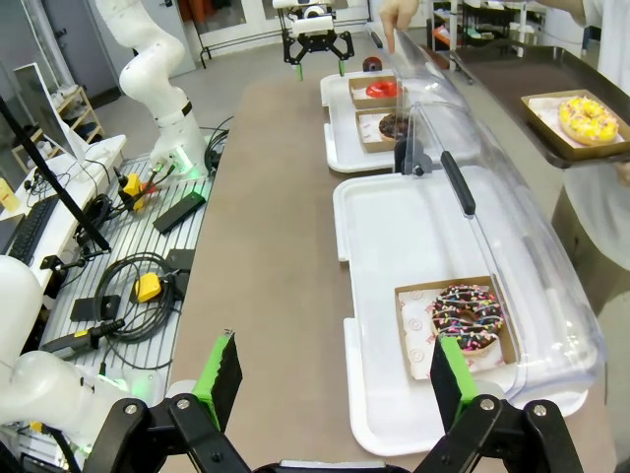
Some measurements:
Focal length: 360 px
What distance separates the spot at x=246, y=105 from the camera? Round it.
96 cm.
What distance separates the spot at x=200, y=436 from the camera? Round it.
8 cm.
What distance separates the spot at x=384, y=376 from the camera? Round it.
42 cm.
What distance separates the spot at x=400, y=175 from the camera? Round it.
62 cm.
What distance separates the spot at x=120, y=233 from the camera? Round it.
91 cm.
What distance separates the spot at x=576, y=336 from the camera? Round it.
25 cm.
